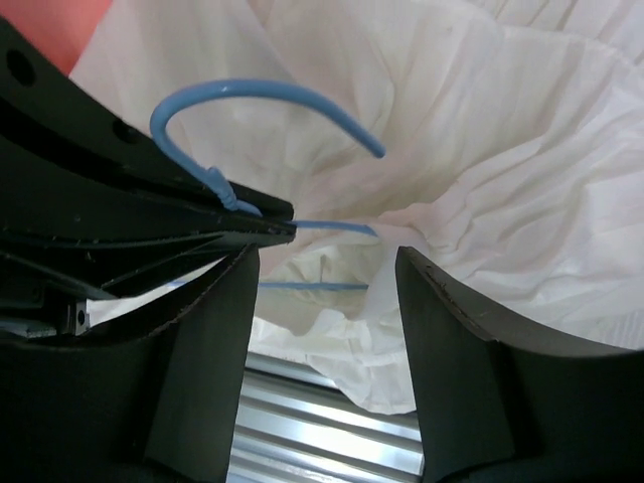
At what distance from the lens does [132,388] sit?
6.3cm

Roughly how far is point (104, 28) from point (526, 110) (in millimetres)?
309

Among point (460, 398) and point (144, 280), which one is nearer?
point (460, 398)

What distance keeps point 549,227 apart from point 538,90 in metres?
0.09

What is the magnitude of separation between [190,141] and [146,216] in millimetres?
186

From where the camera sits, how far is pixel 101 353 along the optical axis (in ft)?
0.18

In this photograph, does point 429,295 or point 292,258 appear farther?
point 292,258

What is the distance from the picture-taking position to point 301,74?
29.4 centimetres

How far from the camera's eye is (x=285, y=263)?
0.30 meters

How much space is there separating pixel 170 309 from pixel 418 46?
259 mm

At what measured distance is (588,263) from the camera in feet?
0.89

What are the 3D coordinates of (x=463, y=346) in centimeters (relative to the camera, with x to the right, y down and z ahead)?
(2.9, 2.5, 8.3)

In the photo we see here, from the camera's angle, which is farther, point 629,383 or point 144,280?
point 144,280

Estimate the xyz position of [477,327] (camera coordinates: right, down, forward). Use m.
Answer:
(0.032, 0.021, 0.081)

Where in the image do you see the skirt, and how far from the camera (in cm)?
(483, 151), 27.6 cm

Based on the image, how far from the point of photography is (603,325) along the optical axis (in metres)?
0.27

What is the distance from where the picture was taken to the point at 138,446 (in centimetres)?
6.6

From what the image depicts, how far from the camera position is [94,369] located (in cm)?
5.4
